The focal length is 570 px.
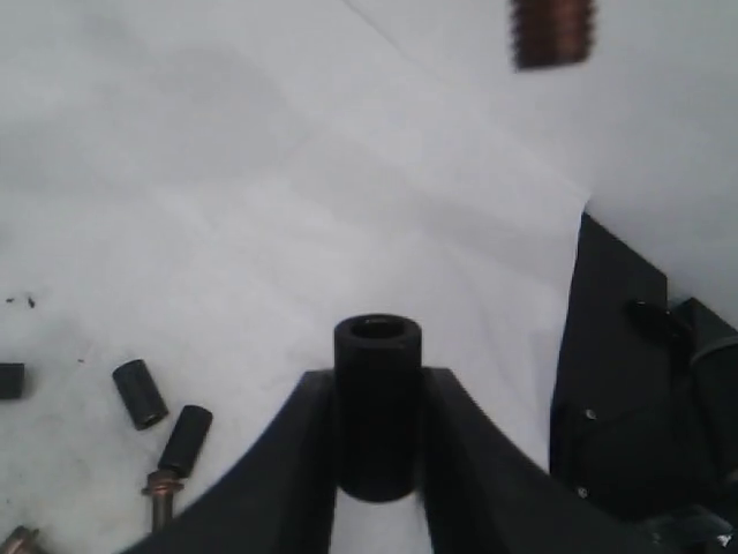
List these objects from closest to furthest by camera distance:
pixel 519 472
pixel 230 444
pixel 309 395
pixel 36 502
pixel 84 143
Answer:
1. pixel 519 472
2. pixel 309 395
3. pixel 36 502
4. pixel 230 444
5. pixel 84 143

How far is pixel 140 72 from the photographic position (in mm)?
503

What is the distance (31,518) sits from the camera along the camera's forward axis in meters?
0.280

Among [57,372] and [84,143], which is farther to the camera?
[84,143]

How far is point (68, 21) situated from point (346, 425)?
1.713 ft

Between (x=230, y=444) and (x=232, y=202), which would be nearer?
(x=230, y=444)

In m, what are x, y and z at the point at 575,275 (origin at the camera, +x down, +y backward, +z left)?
(0.024, -0.588, -0.212)

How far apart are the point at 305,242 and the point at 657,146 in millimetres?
367

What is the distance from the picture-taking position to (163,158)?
457mm

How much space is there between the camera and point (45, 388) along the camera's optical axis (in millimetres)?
318

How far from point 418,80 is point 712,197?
330 mm

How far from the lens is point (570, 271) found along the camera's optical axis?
0.607 metres

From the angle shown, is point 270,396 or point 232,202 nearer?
point 270,396

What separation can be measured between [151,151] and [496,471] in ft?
1.433

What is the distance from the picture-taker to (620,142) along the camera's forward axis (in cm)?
58.2

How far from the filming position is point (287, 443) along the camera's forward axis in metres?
0.086

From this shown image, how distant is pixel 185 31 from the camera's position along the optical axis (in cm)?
56.7

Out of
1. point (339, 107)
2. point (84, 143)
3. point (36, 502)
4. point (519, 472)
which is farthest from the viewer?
point (339, 107)

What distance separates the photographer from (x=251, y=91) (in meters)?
0.562

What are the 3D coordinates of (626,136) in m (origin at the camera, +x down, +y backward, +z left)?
(-0.116, -0.577, -0.258)

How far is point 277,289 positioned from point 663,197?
42.1 centimetres

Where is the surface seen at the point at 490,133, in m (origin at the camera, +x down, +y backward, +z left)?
(-0.132, -0.634, -0.134)

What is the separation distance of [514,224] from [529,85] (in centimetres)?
14.6
